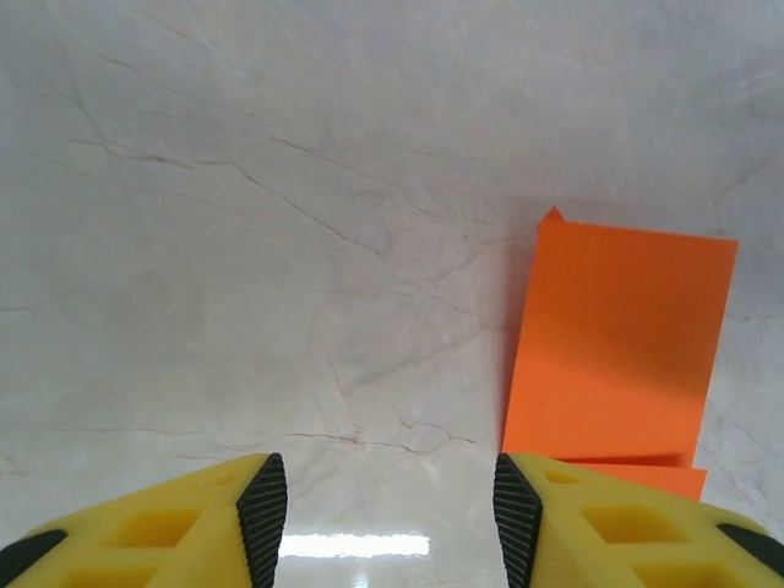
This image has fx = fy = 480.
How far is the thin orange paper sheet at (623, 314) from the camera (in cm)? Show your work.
Actual size ≈ 9.7 cm
Edges: (599, 460), (638, 230)
Apparent size = √((638 - 599)² + (460 - 230)²) = 233 px
Distance = focal length · actual size / apparent size = 480 · 9.7 / 233 = 20.0 cm
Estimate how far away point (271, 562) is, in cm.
8.5
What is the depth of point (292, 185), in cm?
16.3
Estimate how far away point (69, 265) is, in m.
0.14
